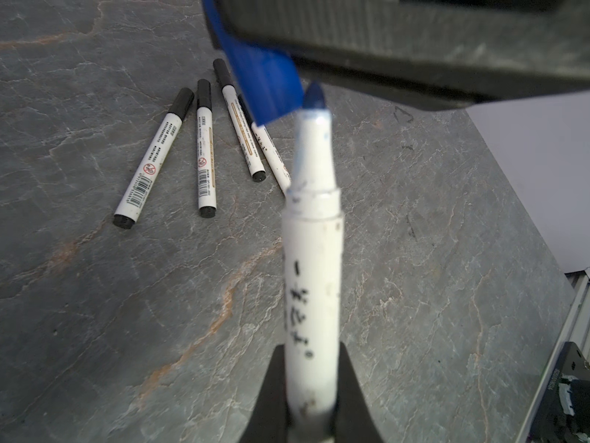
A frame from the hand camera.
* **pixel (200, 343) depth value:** 18.7cm.
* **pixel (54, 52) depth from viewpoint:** 21.7cm.
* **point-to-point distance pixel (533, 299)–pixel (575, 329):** 11.8cm.
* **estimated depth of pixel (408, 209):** 33.5cm.
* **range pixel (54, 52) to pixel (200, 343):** 25.6cm.
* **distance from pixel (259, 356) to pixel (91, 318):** 11.6cm.
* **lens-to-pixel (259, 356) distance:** 20.0cm.
